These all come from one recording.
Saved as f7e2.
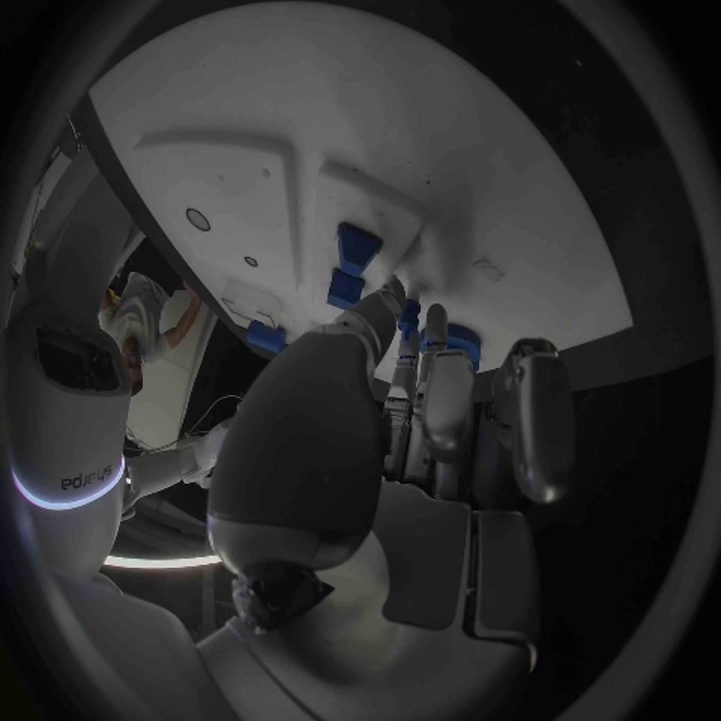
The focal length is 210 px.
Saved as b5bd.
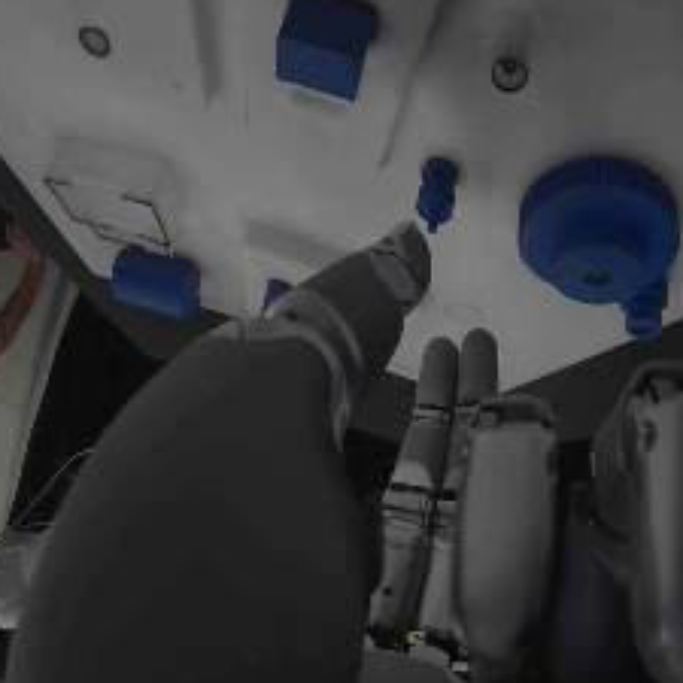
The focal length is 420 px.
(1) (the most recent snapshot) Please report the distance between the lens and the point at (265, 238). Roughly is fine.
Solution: 223 mm
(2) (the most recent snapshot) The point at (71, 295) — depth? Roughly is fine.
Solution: 1699 mm
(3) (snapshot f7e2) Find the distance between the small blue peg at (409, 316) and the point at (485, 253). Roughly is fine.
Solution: 65 mm
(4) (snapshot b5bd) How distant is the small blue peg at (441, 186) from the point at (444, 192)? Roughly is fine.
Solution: 2 mm
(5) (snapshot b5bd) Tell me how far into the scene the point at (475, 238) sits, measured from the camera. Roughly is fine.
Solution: 183 mm
